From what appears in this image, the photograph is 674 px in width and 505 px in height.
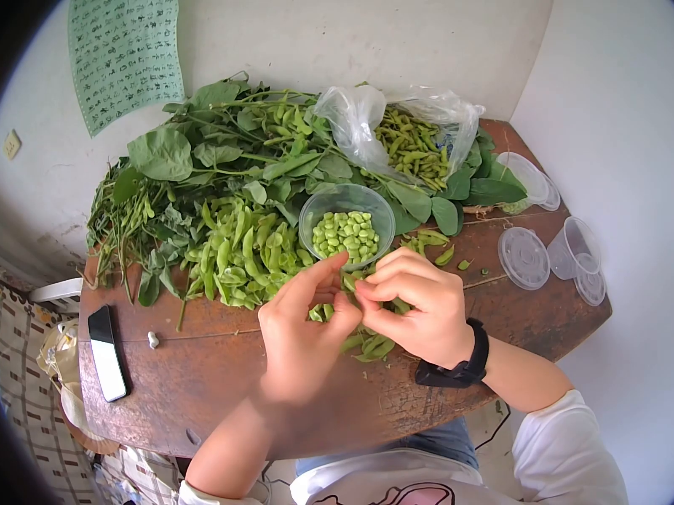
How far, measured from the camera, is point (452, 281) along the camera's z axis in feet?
0.648

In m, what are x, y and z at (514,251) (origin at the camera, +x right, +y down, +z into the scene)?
(0.297, -0.001, 0.361)

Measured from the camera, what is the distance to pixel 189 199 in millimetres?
356

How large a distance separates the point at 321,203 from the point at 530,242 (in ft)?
1.224

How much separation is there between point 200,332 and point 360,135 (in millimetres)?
335

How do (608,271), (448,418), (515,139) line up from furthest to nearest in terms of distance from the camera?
1. (515,139)
2. (608,271)
3. (448,418)

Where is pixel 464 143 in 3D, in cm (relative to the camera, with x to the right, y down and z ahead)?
(21.9, -19.3, 38.4)

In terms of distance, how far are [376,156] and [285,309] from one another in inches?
9.24

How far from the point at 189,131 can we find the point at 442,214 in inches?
15.43

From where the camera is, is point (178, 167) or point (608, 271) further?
point (608, 271)

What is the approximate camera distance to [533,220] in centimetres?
39.3

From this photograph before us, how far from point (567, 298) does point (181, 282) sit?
65.8 centimetres

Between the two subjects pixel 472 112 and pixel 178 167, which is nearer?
pixel 178 167

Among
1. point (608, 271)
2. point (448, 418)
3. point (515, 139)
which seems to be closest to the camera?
point (448, 418)

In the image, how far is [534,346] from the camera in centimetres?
29.7

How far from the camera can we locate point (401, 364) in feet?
0.983

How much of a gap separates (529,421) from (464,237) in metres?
0.302

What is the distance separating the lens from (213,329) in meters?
0.313

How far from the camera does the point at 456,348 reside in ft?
0.663

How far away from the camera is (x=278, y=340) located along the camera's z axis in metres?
0.191

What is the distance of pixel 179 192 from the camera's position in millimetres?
379

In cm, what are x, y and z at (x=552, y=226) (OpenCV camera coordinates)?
(43.7, -5.4, 38.9)
